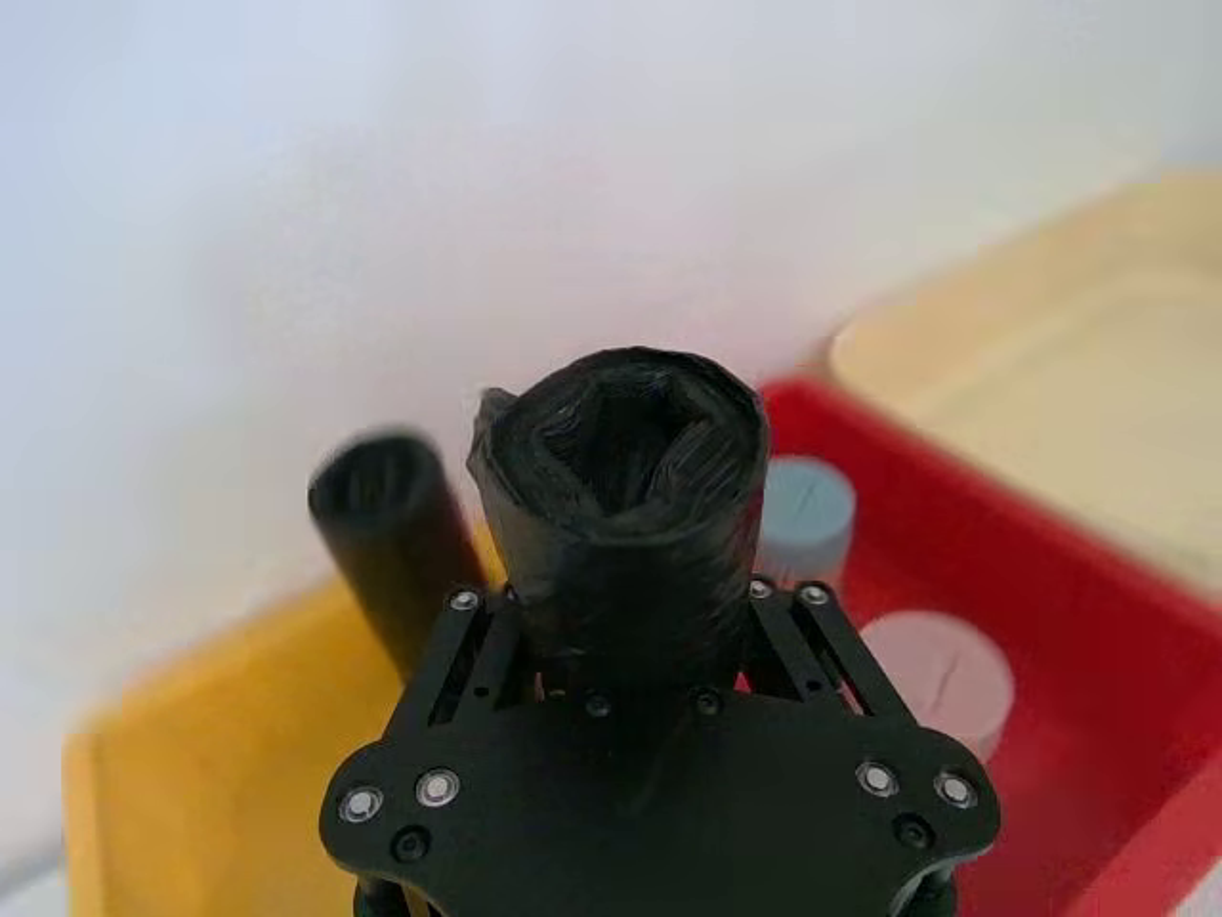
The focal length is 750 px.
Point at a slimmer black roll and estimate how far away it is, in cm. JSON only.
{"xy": [384, 507], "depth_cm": 22.6}
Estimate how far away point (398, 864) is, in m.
0.10
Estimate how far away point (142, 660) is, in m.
0.29
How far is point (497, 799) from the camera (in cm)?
10.4
